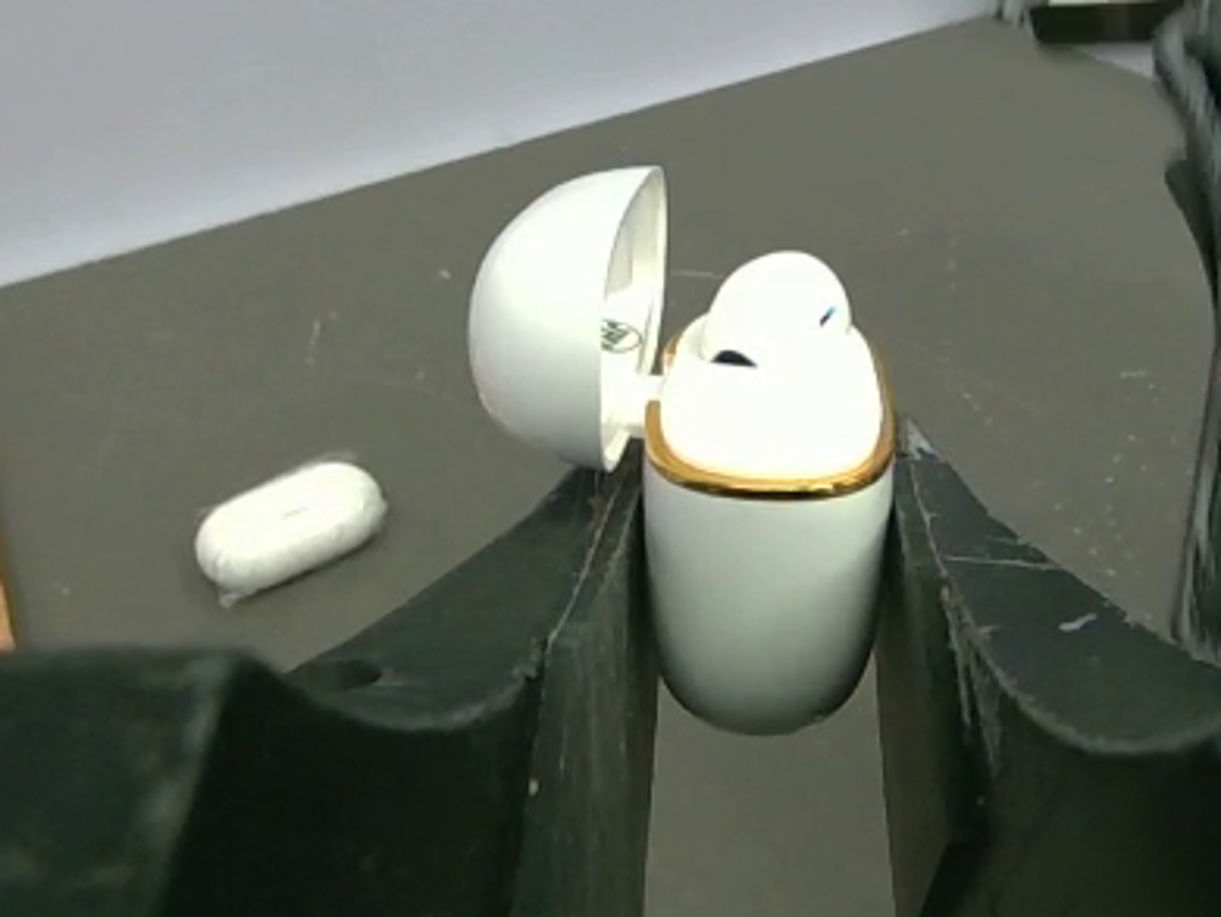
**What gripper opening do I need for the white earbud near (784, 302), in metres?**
Around 0.016 metres.

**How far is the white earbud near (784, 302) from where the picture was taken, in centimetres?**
Around 12.0 centimetres.

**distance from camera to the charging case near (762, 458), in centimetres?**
Around 11.0 centimetres.

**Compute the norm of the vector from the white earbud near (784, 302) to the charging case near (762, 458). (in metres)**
Around 0.017 metres.

